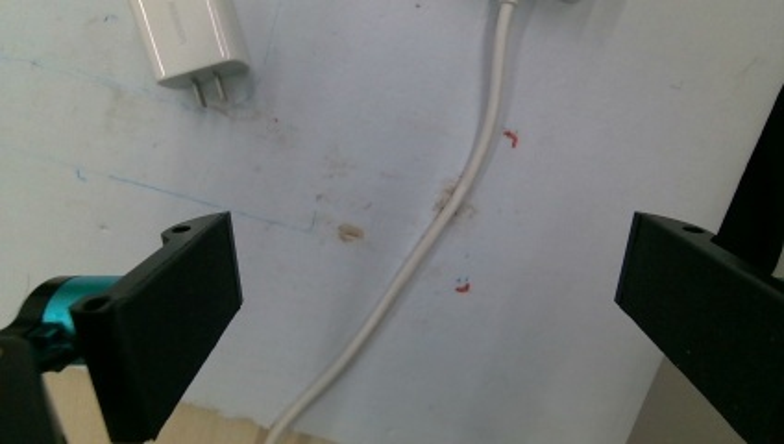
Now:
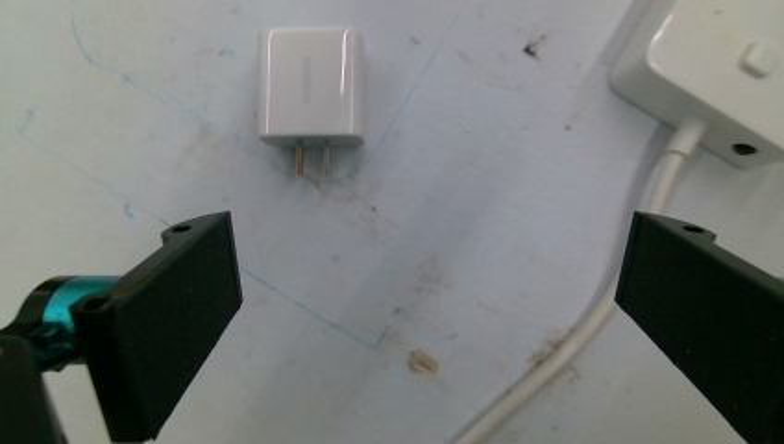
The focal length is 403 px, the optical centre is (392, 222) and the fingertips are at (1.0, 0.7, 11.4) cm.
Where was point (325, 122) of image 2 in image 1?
[205, 55]
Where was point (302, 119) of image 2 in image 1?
[185, 58]
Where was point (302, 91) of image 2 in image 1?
[177, 34]
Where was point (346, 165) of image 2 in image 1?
[243, 89]
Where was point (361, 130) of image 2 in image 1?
[240, 54]
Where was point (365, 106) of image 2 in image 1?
[240, 33]
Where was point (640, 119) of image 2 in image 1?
out of view
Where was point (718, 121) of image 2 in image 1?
out of view
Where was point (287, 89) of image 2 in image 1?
[165, 35]
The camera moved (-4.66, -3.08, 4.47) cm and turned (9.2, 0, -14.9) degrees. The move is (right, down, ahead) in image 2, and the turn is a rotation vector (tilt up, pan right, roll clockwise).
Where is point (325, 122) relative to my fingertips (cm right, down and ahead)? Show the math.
In image 1: (205, 55)
Lens distortion: small
Corrected for the turn = (205, 55) rotated by (-9.2, 0, 14.9) degrees = (254, 87)
Shift in x = 254 - 325 = -71 px
Pixels from centre = 254 - 392 = -138 px
Depth = (focal length * move right - pixels from centre * move ahead) / shift = (403 * (-4.66) - (-138) * 4.47) / (-71) = (-1877.98 - (-616.86)) / (-71) = -1261.12 / (-71) = 17.8 cm
Right of the camera = (x - centre x) * depth / focal length = (325 - 392) * 17.8 / 403 = -3.0 cm
Down from the camera = (y - centre y) * depth / focal length = (122 - 222) * 17.8 / 403 = -4.4 cm
Offset = (right, down, depth) - fingertips = (-3.0, -4.4, 17.8) - (1.0, 0.7, 11.4) = (-4.0, -5.1, 6.4) cm
If I closed now, would that point be between the fingertips? no
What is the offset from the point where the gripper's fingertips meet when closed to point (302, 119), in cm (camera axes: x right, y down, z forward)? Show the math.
In image 1: (185, 58)
Lens distortion: small
Corrected for the turn = (185, 58) rotated by (-9.2, 0, 14.9) degrees = (235, 85)
Shift in x = 235 - 302 = -67 px
Pixels from centre = 235 - 392 = -157 px
Depth = (focal length * move right - pixels from centre * move ahead) / shift = (403 * (-4.66) - (-157) * 4.47) / (-67) = (-1877.98 - (-701.79)) / (-67) = -1176.19 / (-67) = 17.6 cm
Right of the camera = (x - centre x) * depth / focal length = (302 - 392) * 17.6 / 403 = -3.9 cm
Down from the camera = (y - centre y) * depth / focal length = (119 - 222) * 17.6 / 403 = -4.5 cm
Offset = (right, down, depth) - fingertips = (-3.9, -4.5, 17.6) - (1.0, 0.7, 11.4) = (-4.9, -5.2, 6.2) cm
If I closed now, would that point be between the fingertips? no
